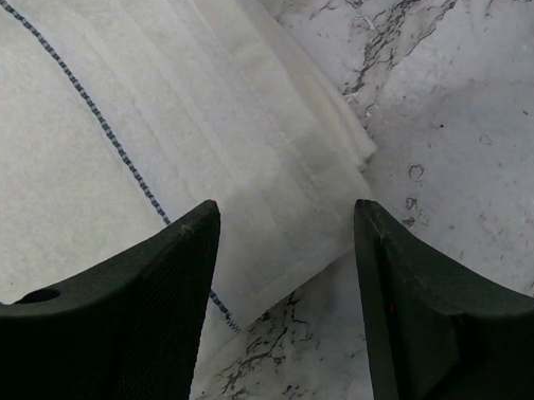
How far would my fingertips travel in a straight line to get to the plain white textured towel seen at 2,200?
0.114 metres

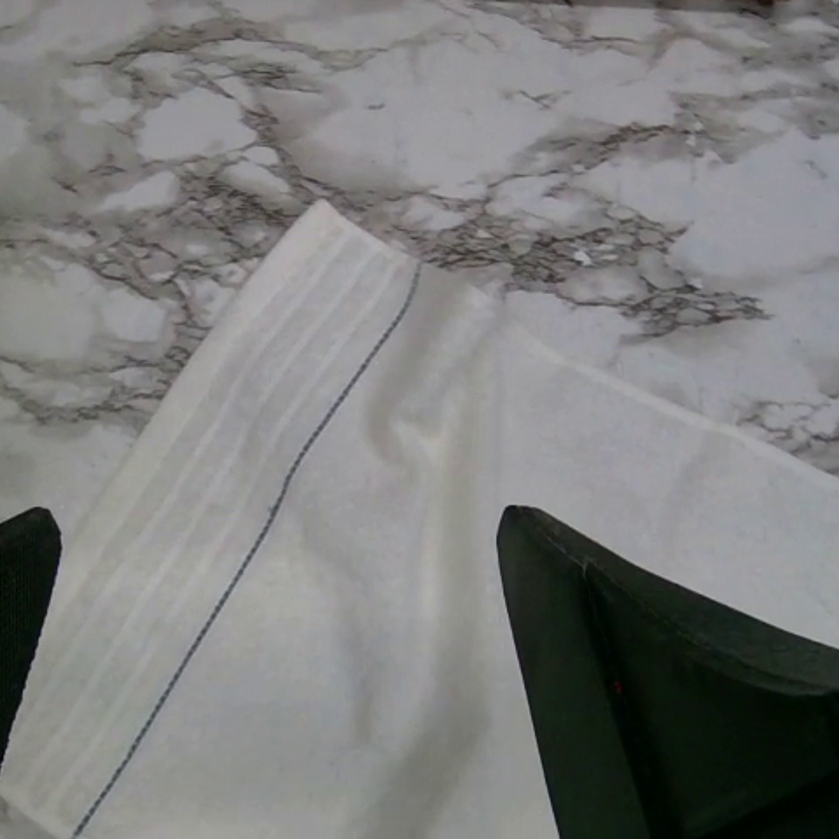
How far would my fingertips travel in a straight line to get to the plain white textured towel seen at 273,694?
0.199 metres

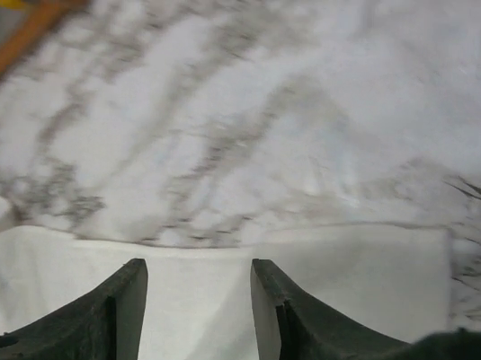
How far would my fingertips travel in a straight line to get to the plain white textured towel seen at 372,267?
0.089 metres

